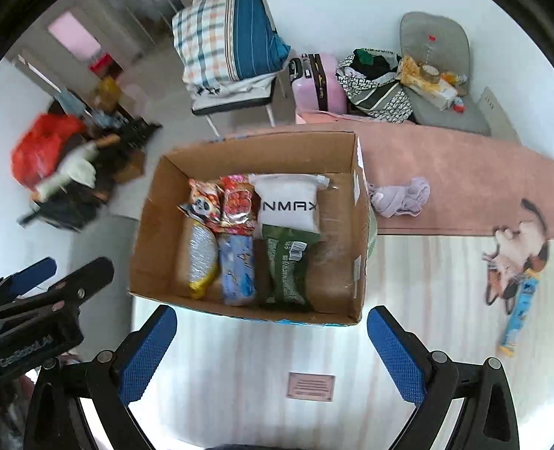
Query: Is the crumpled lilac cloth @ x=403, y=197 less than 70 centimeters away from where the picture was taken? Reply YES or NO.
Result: YES
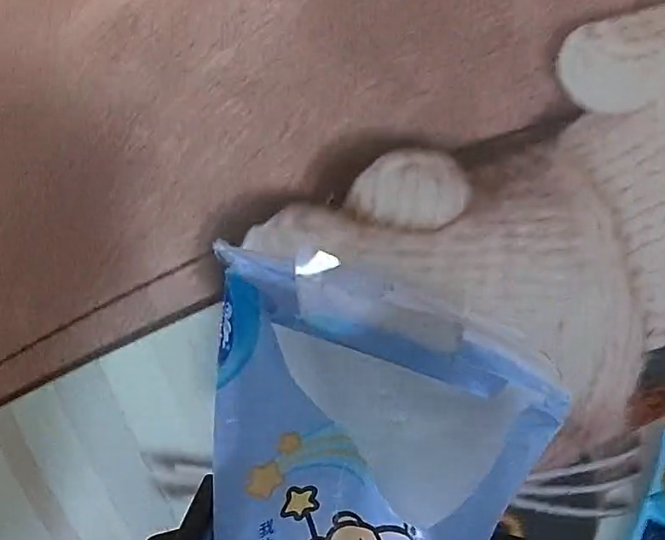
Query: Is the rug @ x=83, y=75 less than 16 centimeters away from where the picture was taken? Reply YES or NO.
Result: YES
